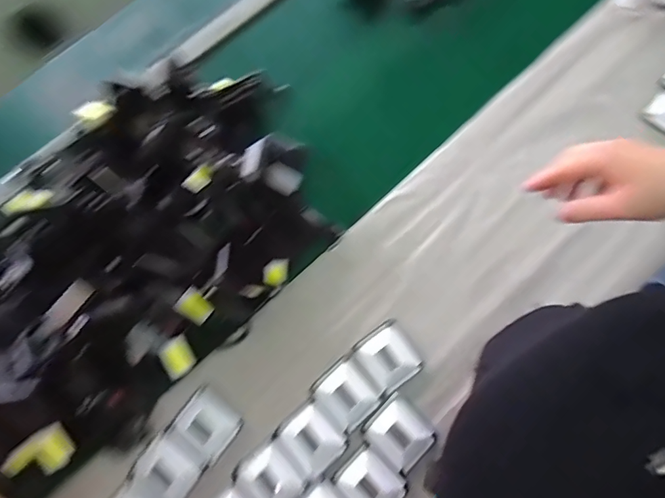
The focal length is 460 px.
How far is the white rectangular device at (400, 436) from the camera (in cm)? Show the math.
Endpoints: (376, 411), (423, 456)
Real size ≈ 8.3 cm
Apparent size = √((423 - 376)² + (456 - 411)²) = 65 px
Depth = focal length · real size / apparent size = 460 · 8.3 / 65 = 58.7 cm
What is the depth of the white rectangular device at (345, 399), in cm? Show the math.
Endpoints: (324, 373), (367, 417)
Real size ≈ 7.9 cm
Apparent size = √((367 - 324)² + (417 - 373)²) = 62 px
Depth = focal length · real size / apparent size = 460 · 7.9 / 62 = 58.6 cm
